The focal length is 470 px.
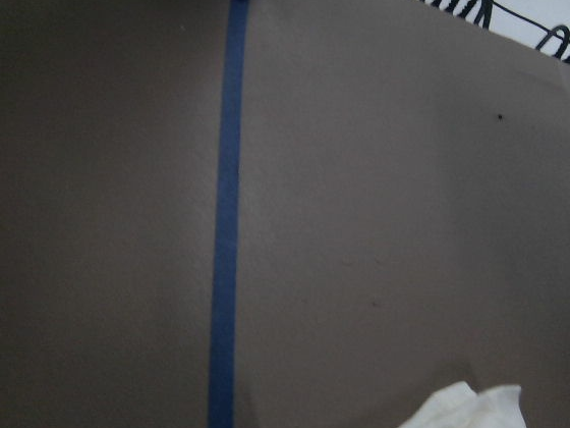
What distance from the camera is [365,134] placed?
26.5cm

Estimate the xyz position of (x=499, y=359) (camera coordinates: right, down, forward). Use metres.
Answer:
(0.110, 0.075, 0.243)

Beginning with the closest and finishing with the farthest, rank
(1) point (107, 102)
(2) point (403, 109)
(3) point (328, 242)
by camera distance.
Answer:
(1) point (107, 102) → (3) point (328, 242) → (2) point (403, 109)

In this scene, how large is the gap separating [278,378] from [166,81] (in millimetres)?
143

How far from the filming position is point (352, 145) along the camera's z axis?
258 millimetres

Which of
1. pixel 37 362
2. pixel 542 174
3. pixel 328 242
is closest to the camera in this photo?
pixel 37 362

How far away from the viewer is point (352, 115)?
0.266 m

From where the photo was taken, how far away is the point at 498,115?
0.324 meters

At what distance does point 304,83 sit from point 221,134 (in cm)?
6.4

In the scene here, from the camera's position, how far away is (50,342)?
0.161 meters

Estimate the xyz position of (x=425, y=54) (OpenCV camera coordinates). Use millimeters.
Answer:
(93, -105, 316)

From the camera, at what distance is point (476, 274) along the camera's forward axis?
259 millimetres

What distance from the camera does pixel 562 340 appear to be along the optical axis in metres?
0.267

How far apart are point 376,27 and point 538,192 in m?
0.150

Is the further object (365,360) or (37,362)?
(365,360)

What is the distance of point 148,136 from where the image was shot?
0.682ft

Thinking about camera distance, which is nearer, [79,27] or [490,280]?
[79,27]

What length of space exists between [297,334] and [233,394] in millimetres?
37

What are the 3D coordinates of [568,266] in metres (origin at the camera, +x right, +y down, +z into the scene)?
(0.175, 0.033, 0.295)

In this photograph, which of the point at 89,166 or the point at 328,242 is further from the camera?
the point at 328,242

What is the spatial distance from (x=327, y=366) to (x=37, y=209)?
13.2cm

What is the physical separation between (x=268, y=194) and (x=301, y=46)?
0.323 ft

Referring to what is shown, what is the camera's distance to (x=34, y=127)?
18.8 cm
